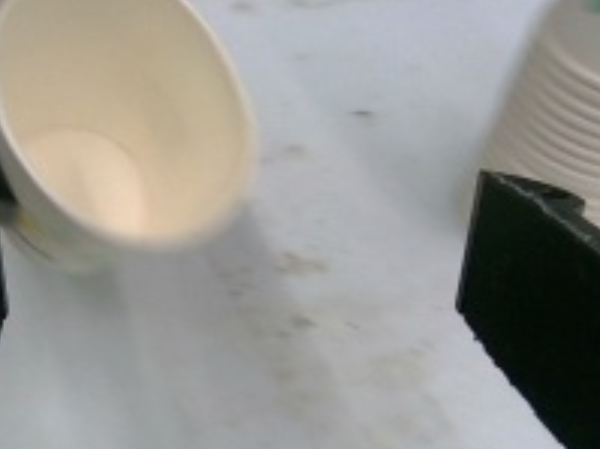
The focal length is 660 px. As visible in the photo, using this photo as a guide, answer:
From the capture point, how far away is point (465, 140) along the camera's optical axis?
14.51 inches

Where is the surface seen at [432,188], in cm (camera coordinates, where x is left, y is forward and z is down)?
(-6.3, 34.0, -1.7)

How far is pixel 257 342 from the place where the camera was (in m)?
0.265

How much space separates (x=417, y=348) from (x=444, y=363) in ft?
0.038

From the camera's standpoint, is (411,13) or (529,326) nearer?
(529,326)

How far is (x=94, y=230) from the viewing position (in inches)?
6.56

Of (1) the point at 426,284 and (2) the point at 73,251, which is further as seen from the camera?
(1) the point at 426,284

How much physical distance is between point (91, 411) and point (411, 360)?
0.417 feet

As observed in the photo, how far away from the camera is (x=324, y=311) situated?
280 millimetres

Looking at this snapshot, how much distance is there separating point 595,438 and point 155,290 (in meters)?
0.208

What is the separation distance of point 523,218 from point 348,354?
17.1cm

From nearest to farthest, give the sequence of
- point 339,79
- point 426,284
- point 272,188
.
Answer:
1. point 426,284
2. point 272,188
3. point 339,79

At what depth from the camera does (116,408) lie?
23.6 cm

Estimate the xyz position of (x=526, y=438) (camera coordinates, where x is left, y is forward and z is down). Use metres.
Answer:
(-0.081, 0.255, 0.079)

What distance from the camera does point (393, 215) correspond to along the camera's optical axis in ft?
1.062

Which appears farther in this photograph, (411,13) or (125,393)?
(411,13)

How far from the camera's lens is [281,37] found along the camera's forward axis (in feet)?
1.364

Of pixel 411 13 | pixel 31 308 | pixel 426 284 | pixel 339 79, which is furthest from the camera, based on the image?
pixel 411 13

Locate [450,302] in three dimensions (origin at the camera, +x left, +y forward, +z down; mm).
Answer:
(-62, 293, 34)

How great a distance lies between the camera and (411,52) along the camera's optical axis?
41.9 centimetres

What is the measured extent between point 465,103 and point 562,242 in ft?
1.002

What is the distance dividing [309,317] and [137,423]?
84mm

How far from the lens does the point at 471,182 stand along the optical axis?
1.103 ft
